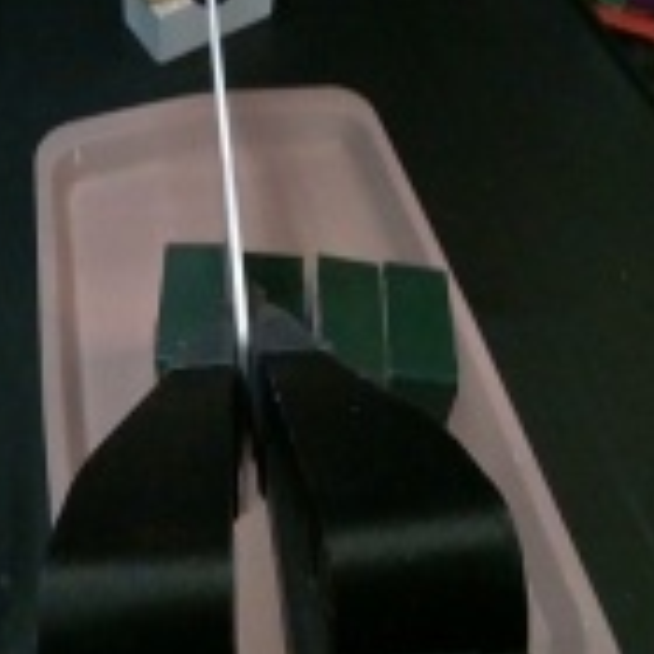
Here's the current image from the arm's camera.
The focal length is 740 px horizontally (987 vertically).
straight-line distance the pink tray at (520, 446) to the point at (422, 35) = 8.1 inches
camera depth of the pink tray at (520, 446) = 10.2 inches
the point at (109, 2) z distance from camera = 14.9 inches
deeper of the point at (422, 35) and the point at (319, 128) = the point at (422, 35)
